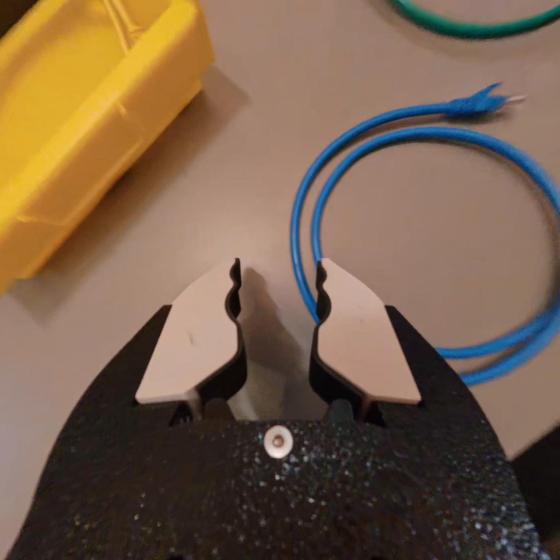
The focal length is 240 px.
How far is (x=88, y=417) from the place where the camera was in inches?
2.23

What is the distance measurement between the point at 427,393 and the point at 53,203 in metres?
0.190

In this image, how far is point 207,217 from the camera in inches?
6.46

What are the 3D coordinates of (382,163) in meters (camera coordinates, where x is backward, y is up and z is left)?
(-0.158, 0.078, -0.068)

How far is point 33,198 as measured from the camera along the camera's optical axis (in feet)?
0.390

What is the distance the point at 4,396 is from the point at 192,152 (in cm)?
21.8

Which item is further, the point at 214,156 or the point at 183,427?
the point at 214,156

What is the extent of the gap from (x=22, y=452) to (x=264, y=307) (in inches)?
7.72

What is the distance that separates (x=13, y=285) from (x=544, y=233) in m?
0.360

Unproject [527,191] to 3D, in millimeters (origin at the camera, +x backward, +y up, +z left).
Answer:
(-149, 56, -157)

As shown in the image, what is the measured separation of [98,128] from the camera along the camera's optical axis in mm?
120

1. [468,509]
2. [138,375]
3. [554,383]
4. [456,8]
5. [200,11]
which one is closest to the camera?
[468,509]

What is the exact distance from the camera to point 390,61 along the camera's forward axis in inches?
6.39

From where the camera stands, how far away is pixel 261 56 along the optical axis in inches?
6.67

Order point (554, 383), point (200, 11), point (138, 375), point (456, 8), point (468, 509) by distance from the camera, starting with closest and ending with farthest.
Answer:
point (468, 509), point (138, 375), point (200, 11), point (554, 383), point (456, 8)

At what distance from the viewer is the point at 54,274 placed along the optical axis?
17.0 centimetres

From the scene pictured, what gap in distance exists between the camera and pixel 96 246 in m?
0.169

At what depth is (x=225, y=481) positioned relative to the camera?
0.143 feet

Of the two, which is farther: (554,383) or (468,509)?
(554,383)

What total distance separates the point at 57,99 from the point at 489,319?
335 millimetres

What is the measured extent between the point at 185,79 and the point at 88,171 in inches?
3.01

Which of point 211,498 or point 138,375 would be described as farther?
point 138,375

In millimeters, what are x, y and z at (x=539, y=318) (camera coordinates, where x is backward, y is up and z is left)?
(-139, -23, -153)
